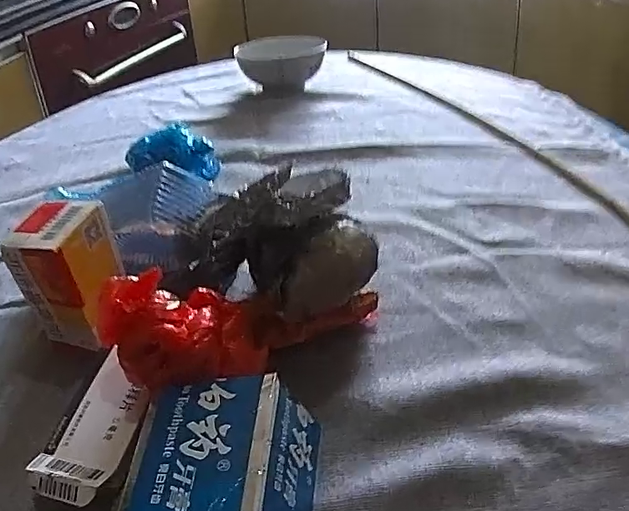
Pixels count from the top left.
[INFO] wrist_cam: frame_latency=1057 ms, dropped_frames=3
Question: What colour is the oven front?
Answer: The oven front is dark red.

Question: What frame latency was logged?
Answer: 1057 ms

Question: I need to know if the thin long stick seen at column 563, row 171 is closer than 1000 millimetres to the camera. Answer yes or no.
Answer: yes

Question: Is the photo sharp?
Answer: No, it looks a bit soft and blurry.

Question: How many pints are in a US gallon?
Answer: 8 pints

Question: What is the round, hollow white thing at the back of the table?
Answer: A bowl

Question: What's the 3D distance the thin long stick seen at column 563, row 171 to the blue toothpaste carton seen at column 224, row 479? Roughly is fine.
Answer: 415 millimetres

